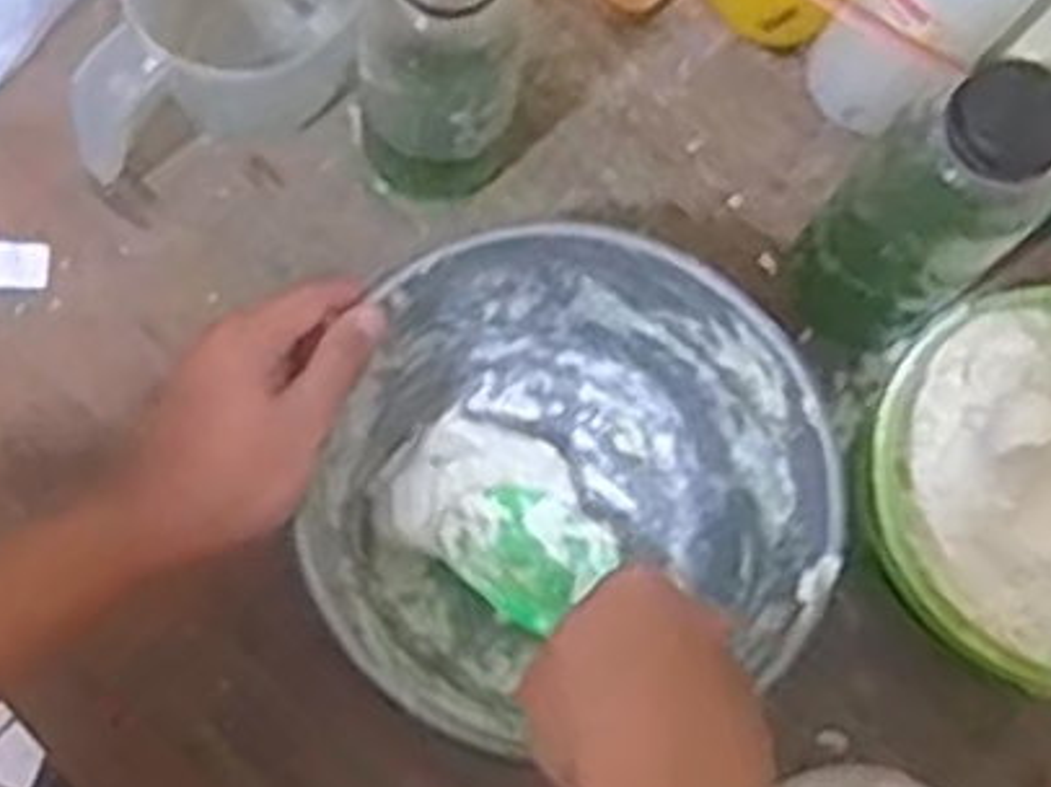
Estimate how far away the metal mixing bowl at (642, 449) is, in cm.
66.5
